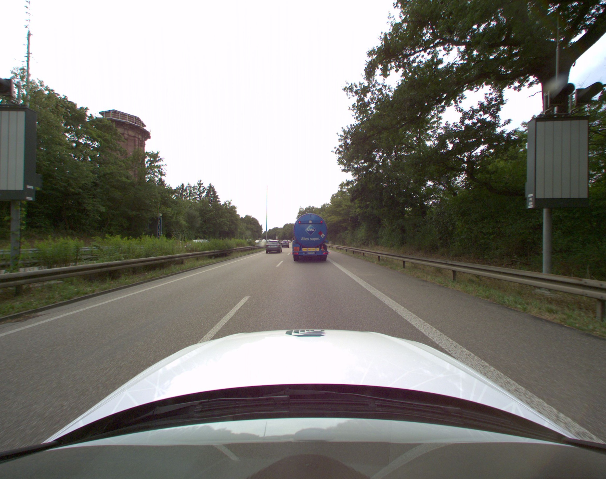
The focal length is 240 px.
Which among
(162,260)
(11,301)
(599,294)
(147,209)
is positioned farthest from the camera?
(147,209)

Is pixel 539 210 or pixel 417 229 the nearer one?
pixel 539 210

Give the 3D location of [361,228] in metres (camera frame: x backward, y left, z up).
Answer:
(-37.41, -9.12, 1.77)

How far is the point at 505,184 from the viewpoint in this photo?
33.7 ft

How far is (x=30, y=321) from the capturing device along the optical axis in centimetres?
467

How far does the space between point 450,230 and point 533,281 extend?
36.8 ft

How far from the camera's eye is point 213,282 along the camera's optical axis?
8.84 m

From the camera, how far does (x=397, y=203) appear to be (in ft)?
62.6

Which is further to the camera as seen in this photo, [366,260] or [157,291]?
[366,260]

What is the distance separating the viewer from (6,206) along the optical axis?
2253 centimetres

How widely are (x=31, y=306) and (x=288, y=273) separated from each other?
25.9ft

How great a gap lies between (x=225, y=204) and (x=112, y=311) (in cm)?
7714

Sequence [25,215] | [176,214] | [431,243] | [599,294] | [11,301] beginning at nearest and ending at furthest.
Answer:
[599,294] → [11,301] → [431,243] → [25,215] → [176,214]

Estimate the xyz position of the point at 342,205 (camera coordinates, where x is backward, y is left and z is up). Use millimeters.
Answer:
(-40030, -6718, 5659)

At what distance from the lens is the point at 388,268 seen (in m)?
12.4

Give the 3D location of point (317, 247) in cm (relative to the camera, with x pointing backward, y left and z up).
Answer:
(-1640, -97, -58)

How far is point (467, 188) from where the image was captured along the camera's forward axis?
1118cm

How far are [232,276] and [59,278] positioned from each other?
5332mm

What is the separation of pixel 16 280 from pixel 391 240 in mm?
24103

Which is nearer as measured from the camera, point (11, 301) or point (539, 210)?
point (11, 301)

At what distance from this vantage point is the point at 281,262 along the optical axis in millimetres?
17026

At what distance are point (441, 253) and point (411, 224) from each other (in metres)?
4.55

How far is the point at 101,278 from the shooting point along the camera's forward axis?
8.48 metres
